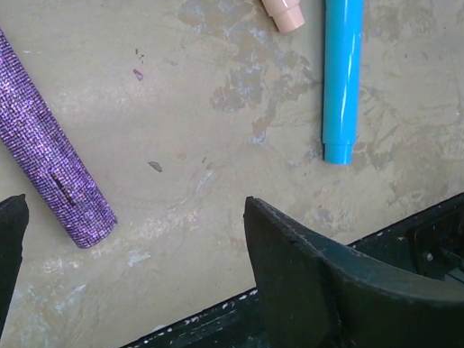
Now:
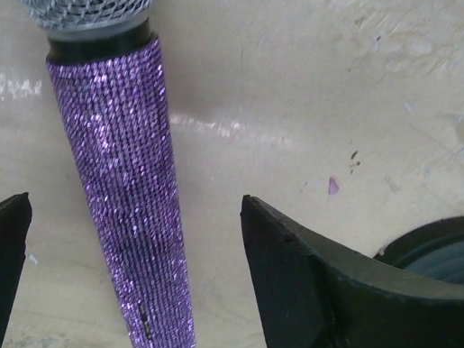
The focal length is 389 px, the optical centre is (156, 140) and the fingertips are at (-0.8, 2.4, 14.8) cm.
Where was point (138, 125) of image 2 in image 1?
out of view
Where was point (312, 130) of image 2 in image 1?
[104, 45]
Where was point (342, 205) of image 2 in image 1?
[151, 85]
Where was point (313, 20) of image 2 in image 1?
out of view
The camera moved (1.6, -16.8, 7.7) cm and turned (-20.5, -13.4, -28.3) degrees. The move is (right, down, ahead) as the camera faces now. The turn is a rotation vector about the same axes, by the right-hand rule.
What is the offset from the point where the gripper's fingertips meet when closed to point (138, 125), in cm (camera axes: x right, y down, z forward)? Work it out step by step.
In image 1: out of view, so can't triangulate
Depth by eye ≈ 13.6 cm
Right of the camera = (x − centre x) × depth ÷ focal length = (138 − 156) × 13.6 ÷ 389 = -0.6 cm
Down from the camera = (y − centre y) × depth ÷ focal length = (125 − 140) × 13.6 ÷ 389 = -0.5 cm
From the fingertips = (right, down, depth) − fingertips = (-0.6, -0.5, 13.6) − (-0.8, 2.4, 14.8) = (0.2, -2.9, -1.2) cm
If I closed now, would that point be between the fingertips? no
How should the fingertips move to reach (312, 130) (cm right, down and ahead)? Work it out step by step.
In image 1: (104, 45)
Lens distortion: small
Without the rotation = (104, 45) rotated by (20.5, 13.4, 28.3) degrees = (292, -114)
Shift in y = -114 − 130 = -244 px
Pixels from centre = -114 − 140 = -254 px
Depth = (focal length × move down − pixels from centre × move ahead) ÷ shift = (389 × (-16.8) − (-254) × 7.7) ÷ (-244) = (-6535.2 − (-1955.8)) ÷ (-244) = -4579.4 ÷ (-244) = 18.8 cm
Right of the camera = (x − centre x) × depth ÷ focal length = (312 − 156) × 18.8 ÷ 389 = 7.5 cm
Down from the camera = (y − centre y) × depth ÷ focal length = (130 − 140) × 18.8 ÷ 389 = -0.5 cm
From the fingertips = (right, down, depth) − fingertips = (7.5, -0.5, 18.8) − (-0.8, 2.4, 14.8) = (8.3, -2.9, 4.0) cm
If I closed now, would that point be between the fingertips? no
